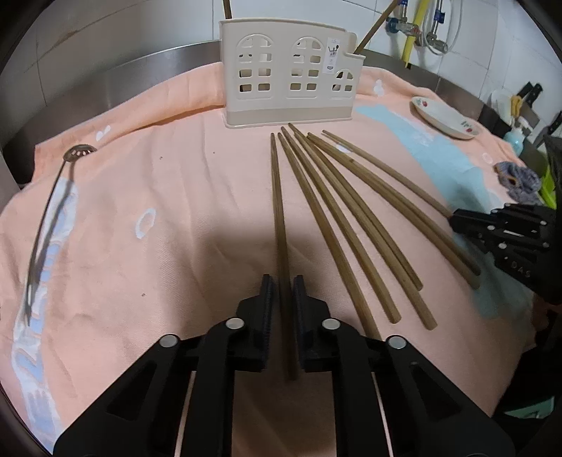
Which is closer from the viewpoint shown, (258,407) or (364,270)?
(258,407)

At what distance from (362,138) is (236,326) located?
26.9 centimetres

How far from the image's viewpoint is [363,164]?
0.215m

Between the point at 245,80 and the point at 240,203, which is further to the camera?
the point at 245,80

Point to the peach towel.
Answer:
(169, 196)

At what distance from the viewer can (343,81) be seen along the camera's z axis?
0.239 m

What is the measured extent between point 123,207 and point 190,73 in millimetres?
228

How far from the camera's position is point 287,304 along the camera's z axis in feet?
0.388

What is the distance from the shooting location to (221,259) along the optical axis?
134mm

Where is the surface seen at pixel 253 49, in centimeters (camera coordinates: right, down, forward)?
(-3.3, -19.4, 17.6)

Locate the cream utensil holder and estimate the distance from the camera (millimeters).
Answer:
(287, 76), 212 millimeters

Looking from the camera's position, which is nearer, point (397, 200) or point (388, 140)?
point (397, 200)

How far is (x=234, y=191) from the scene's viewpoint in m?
0.173

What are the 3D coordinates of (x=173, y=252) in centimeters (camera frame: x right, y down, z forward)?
(-7.5, 1.7, 13.3)

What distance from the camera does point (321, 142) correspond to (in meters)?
0.231

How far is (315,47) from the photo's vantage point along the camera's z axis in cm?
18.7

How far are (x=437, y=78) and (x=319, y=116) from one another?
0.527 meters

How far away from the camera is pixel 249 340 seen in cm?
7.0

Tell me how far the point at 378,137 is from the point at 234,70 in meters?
0.209
